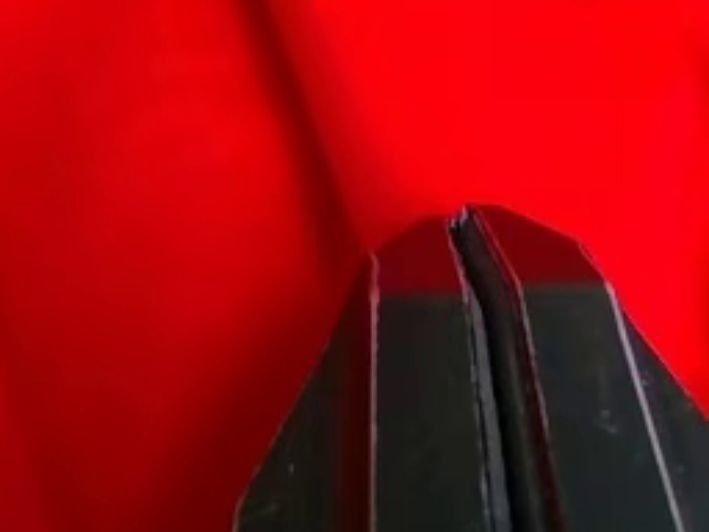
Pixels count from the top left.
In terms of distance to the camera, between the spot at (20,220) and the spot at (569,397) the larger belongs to the spot at (20,220).
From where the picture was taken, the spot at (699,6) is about 11.8 cm away.
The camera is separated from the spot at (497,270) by 7.7 cm.
